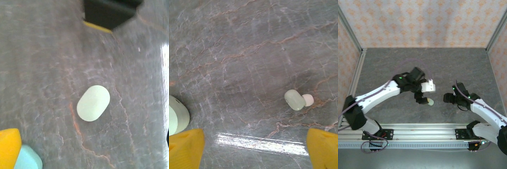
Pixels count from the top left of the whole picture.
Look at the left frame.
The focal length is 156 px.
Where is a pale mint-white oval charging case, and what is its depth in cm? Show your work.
Position in the image: (93, 103)
Edge pixels: (82, 119), (104, 87)
Size in the image = sqrt((104 - 82)^2 + (119 - 87)^2) = 39 px
True size ≈ 5.8 cm
Depth = focal length * true size / size in the image = 156 * 5.8 / 39 = 23.2 cm
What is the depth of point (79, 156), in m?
0.249
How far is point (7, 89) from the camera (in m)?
0.280
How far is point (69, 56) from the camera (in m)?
0.281
